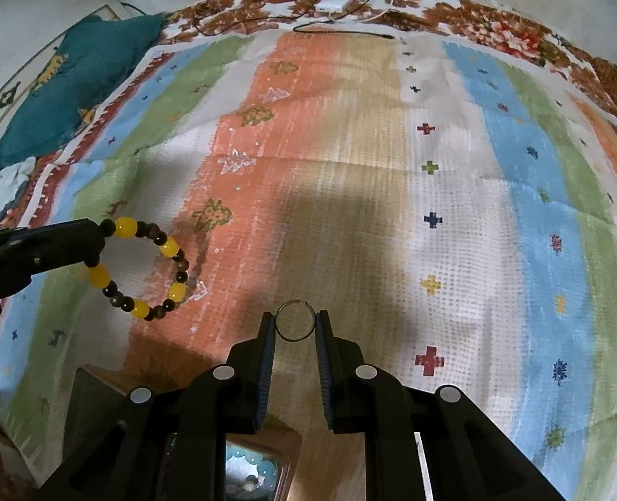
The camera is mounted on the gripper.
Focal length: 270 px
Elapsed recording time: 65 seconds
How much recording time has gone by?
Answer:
65 seconds
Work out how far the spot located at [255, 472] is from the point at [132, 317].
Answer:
Taking depth into account, the spot located at [255, 472] and the point at [132, 317] are 15.8 centimetres apart.
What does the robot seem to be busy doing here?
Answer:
Handling jewelry
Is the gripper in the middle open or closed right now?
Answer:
Slightly open
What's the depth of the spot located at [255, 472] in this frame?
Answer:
As far as I can tell, the spot located at [255, 472] is 13.5 centimetres from the camera.
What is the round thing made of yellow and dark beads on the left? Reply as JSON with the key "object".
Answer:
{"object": "beaded bracelet"}
